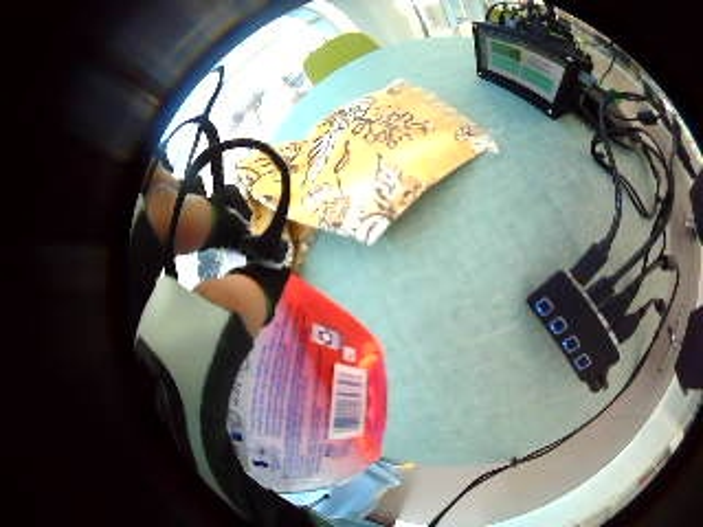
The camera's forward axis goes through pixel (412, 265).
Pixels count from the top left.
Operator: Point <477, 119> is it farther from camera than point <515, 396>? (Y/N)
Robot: Y
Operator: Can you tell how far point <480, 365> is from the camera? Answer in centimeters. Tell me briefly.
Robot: 13.5 cm, roughly.
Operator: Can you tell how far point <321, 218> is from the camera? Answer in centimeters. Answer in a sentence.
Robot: Point <321, 218> sits about 14.1 cm away.
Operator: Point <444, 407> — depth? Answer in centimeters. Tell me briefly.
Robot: 14.8 cm from the camera.
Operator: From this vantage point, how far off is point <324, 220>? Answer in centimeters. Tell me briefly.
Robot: Roughly 14.0 cm.
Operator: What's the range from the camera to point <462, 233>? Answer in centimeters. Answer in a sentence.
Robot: The camera is 14.8 cm from point <462, 233>.
